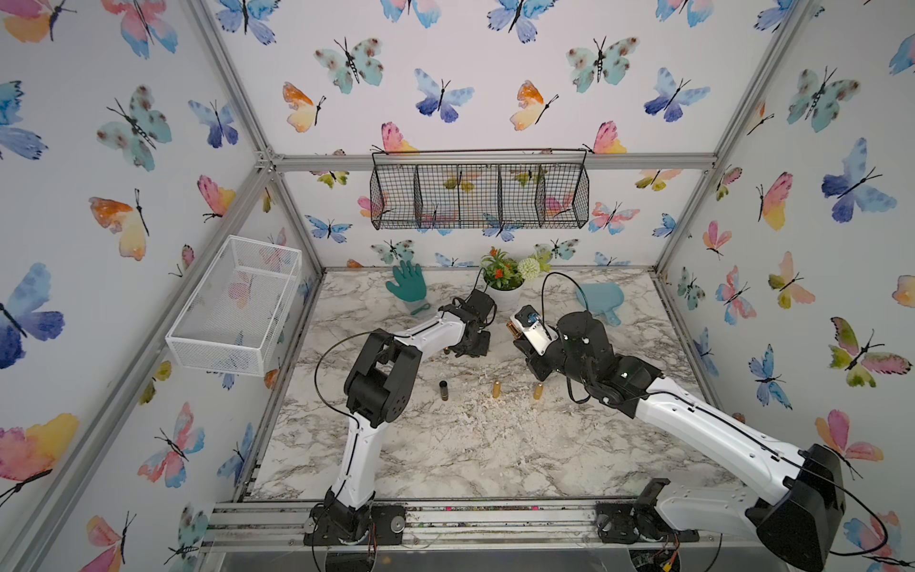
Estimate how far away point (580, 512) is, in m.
0.776
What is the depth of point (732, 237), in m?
0.939
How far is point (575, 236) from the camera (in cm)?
118.2
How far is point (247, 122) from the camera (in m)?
0.857
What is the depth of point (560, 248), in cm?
121.2
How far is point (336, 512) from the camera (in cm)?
64.7
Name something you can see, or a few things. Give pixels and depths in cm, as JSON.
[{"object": "aluminium base rail", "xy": [507, 523], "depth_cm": 76.7}, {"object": "white potted artificial plant", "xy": [496, 265], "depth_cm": 100.7}, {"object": "black lipstick", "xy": [444, 393], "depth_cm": 91.3}, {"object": "green rubber glove", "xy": [411, 289], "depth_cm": 118.4}]
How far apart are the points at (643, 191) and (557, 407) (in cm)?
66.8
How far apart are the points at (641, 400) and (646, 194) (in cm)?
74.7
